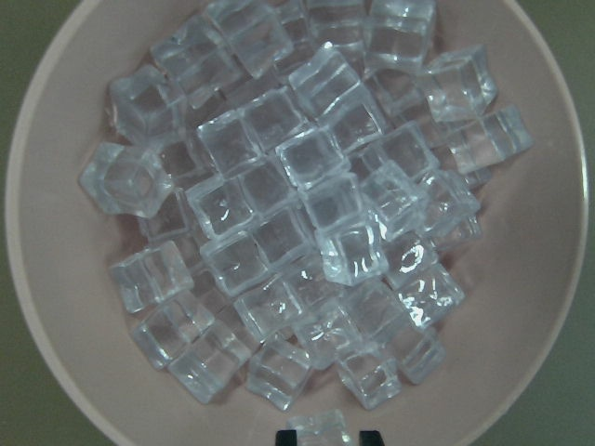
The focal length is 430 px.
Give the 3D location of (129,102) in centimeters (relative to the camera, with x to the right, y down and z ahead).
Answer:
(-6.9, -5.0, 17.6)

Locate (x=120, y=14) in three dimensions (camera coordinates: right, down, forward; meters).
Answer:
(-0.064, -0.076, 0.156)

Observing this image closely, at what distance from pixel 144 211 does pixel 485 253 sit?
0.538ft

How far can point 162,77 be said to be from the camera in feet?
0.587

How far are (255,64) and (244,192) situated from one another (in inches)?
2.19

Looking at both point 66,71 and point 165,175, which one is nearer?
point 66,71

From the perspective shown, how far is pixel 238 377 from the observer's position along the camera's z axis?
8.29 inches

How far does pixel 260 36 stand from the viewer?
0.606ft

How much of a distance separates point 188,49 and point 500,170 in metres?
0.152

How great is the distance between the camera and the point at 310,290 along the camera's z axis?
20.7cm

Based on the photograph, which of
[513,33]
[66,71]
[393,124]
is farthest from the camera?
[393,124]

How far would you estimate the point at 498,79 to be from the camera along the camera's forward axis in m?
0.190

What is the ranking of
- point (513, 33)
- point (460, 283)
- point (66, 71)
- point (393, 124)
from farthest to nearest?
point (460, 283), point (393, 124), point (513, 33), point (66, 71)

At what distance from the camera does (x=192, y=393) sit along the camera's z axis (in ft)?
0.665

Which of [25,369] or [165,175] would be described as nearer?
[165,175]

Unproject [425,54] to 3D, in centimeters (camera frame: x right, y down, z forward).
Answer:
(5.7, -7.7, 19.4)

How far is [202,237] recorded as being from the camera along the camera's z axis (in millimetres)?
197

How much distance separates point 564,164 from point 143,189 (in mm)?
177

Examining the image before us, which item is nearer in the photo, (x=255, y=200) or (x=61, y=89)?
(x=61, y=89)

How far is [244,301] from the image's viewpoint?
203mm

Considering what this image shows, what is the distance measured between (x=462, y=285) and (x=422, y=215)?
45 mm

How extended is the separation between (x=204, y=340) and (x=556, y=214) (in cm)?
16.8

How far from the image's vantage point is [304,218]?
198 millimetres
